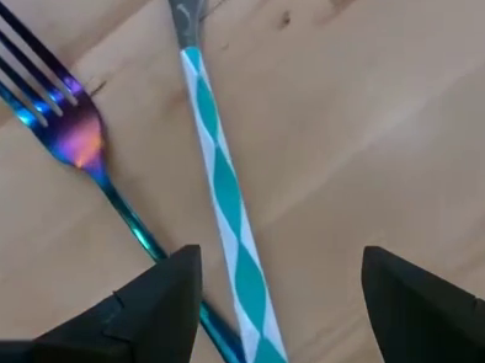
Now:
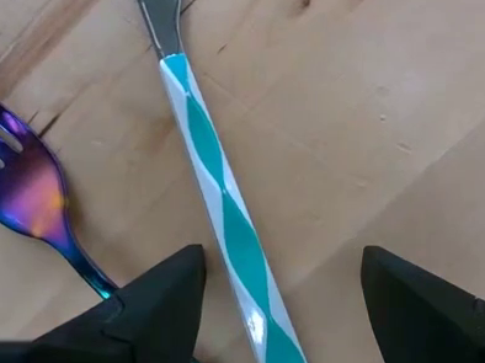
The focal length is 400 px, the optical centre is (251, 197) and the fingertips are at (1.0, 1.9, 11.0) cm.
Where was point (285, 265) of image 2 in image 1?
[258, 207]
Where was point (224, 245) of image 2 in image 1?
[213, 188]
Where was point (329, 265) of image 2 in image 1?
[291, 212]
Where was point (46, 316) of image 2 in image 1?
[79, 229]
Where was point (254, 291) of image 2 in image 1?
[233, 221]
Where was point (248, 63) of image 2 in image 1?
[241, 58]
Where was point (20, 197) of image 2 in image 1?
[71, 138]
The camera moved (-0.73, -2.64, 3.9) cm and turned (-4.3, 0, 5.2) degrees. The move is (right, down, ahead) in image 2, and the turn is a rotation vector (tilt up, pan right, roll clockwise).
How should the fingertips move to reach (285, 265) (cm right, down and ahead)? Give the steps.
Same point in image 1: (258, 207)
Lens distortion: small
Corrected for the turn = (258, 207) rotated by (4.3, 0, -5.2) degrees = (258, 176)
Parallax in y = 176 - 265 = -89 px
Pixels from centre = 176 - 197 = -21 px
Depth = (focal length · move down - pixels from centre · move ahead) / parallax = (400 · (-2.64) - (-21) · 3.9) / (-89) = (-1056 - (-81.9)) / (-89) = -974.1 / (-89) = 10.9 cm
Right of the camera = (x - centre x) · depth / focal length = (285 - 251) · 10.9 / 400 = 0.9 cm
Down from the camera = (y - centre y) · depth / focal length = (265 - 197) · 10.9 / 400 = 1.9 cm
Offset = (right, down, depth) - fingertips = (0.9, 1.9, 10.9) - (1.0, 1.9, 11.0) = (-0.1, 0.0, -0.1) cm
Would closing now pinch that exact spot? yes
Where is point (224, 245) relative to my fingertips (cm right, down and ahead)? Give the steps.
Same point in image 1: (213, 188)
Lens distortion: small
Corrected for the turn = (213, 188) rotated by (4.3, 0, -5.2) degrees = (211, 161)
Parallax in y = 161 - 245 = -84 px
Pixels from centre = 161 - 197 = -36 px
Depth = (focal length · move down - pixels from centre · move ahead) / parallax = (400 · (-2.64) - (-36) · 3.9) / (-84) = (-1056 - (-140.4)) / (-84) = -915.6 / (-84) = 10.9 cm
Right of the camera = (x - centre x) · depth / focal length = (224 - 251) · 10.9 / 400 = -0.7 cm
Down from the camera = (y - centre y) · depth / focal length = (245 - 197) · 10.9 / 400 = 1.3 cm
Offset = (right, down, depth) - fingertips = (-0.7, 1.3, 10.9) - (1.0, 1.9, 11.0) = (-1.7, -0.6, -0.1) cm
Would closing now pinch that exact spot? yes
